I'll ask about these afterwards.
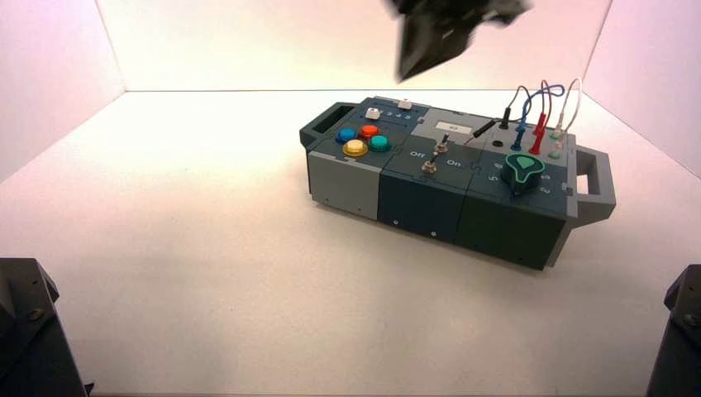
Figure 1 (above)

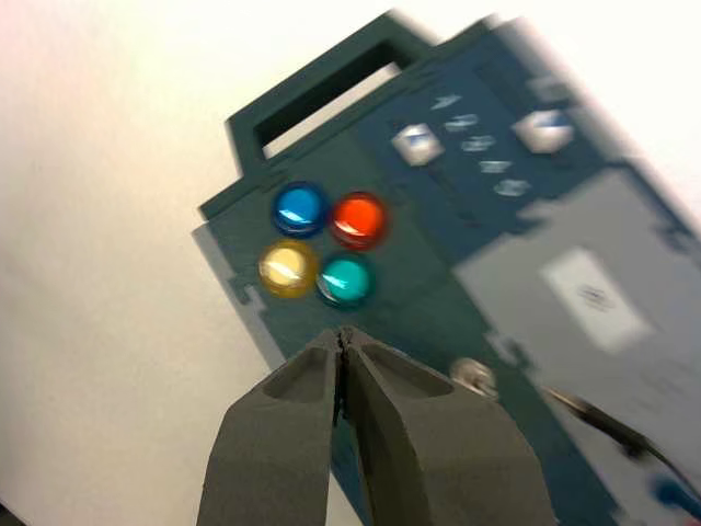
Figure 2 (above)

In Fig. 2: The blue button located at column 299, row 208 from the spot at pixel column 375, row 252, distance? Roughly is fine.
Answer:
approximately 5 centimetres
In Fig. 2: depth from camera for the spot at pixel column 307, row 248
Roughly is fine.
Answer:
approximately 25 centimetres
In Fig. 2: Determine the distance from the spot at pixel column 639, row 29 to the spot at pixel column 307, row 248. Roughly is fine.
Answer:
approximately 29 centimetres
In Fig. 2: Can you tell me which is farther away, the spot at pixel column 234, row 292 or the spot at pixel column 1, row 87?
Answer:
the spot at pixel column 1, row 87
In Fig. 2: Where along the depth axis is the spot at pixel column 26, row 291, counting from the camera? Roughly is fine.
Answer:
approximately 36 centimetres
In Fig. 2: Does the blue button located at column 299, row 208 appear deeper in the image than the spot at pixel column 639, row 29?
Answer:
no
